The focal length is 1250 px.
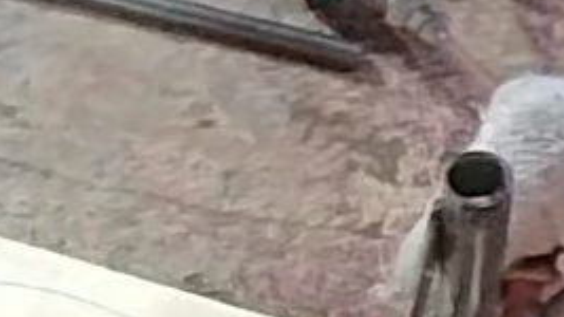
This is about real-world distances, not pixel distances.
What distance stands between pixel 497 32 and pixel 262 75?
13.2 cm

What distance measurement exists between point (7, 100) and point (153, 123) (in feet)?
0.263

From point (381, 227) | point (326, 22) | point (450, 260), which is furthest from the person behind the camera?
point (326, 22)

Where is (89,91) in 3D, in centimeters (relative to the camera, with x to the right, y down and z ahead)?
(-10.4, -3.6, 68.5)

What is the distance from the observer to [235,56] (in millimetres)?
688

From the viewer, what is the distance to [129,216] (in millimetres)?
641

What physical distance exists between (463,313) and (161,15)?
42.9 cm

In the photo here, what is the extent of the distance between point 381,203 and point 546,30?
0.145 meters

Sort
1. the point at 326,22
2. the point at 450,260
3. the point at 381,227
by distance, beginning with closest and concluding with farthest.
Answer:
the point at 450,260 < the point at 381,227 < the point at 326,22

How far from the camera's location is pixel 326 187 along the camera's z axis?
645 mm

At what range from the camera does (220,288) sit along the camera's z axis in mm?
616

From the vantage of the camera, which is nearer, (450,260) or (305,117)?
(450,260)

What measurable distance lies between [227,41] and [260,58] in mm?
22

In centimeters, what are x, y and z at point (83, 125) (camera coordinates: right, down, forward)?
(-10.6, -1.7, 67.3)

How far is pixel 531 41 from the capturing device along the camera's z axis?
68.6 centimetres

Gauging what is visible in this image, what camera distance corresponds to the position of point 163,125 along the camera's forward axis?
2.203 ft

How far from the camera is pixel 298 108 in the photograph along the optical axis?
671mm

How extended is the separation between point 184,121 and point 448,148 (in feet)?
0.464

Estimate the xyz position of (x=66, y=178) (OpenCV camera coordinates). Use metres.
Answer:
(-0.111, 0.011, 0.655)

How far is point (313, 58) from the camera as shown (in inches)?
26.90

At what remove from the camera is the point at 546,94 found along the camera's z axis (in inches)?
12.98

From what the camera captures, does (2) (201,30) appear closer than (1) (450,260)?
No
